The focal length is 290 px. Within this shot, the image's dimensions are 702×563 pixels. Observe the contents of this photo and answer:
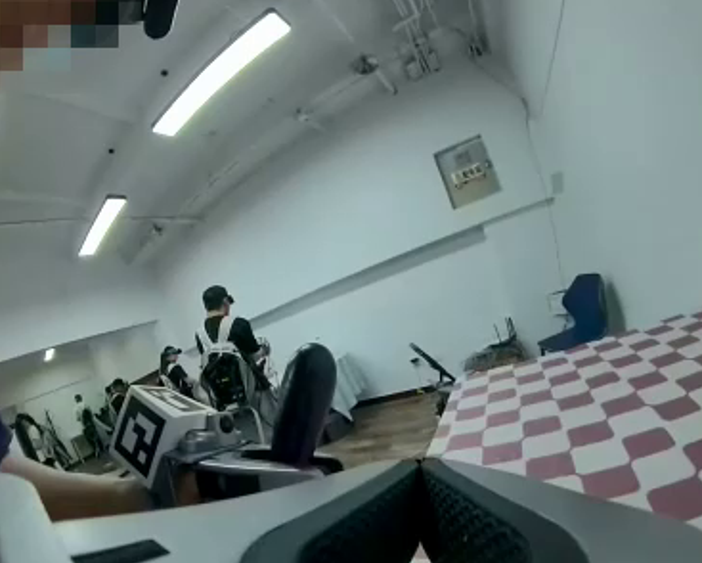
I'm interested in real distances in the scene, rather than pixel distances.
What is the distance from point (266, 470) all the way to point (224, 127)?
3399mm

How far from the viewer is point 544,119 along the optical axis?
175.0 centimetres

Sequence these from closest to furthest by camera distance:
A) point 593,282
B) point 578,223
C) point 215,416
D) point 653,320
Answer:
point 215,416 → point 653,320 → point 593,282 → point 578,223

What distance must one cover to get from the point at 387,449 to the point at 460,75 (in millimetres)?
3353

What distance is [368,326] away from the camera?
9.803ft

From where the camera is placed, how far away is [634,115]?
71.2cm

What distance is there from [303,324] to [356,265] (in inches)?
38.97

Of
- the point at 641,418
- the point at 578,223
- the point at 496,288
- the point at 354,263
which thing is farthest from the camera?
the point at 354,263

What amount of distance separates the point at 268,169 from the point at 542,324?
10.797 ft

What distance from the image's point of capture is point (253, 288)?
3.566 metres

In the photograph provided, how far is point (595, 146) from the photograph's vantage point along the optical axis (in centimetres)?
113.0

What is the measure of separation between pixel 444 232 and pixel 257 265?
2193mm

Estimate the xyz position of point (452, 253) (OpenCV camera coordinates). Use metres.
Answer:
(0.908, -0.267, 2.521)

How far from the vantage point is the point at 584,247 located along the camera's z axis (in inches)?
71.51

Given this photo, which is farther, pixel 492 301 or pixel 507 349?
pixel 492 301

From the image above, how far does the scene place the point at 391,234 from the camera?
2731 mm

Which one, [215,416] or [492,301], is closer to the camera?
[215,416]

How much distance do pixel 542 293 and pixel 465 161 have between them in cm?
134.9

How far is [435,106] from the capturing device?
2.431 m

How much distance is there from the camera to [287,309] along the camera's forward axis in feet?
11.263

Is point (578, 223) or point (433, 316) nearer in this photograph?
point (578, 223)

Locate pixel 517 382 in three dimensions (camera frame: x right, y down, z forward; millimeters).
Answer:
(484, 296, 724)

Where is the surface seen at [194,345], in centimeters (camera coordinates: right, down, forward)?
(-242.5, 91.5, 429.5)
